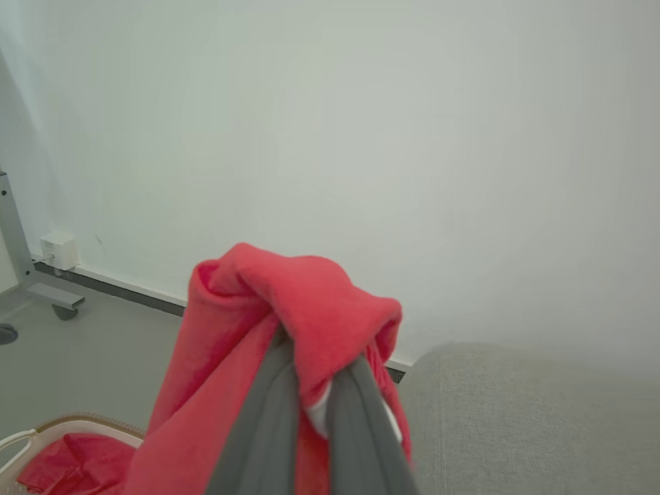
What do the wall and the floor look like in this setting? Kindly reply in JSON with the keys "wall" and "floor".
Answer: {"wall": "plain and pale, with a dark strip along its base", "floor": "smooth and grey"}
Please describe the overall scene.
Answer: A dark gripper is holding a bunched piece of red fabric in front of a plain, pale wall. A light-coloured basket containing more red fabric is at the lower left, and a rounded grey upholstered object is on the right. A metal stand with casters and a white box on the wall are visible at the left.
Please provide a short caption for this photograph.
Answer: A gripper holds up a piece of red fabric beside a grey upholstered surface in a room with a pale wall.
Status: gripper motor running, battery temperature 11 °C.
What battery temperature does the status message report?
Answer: The status message reports a battery temperature of 11 °C.
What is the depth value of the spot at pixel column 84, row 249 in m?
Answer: Roughly 0.964 m.
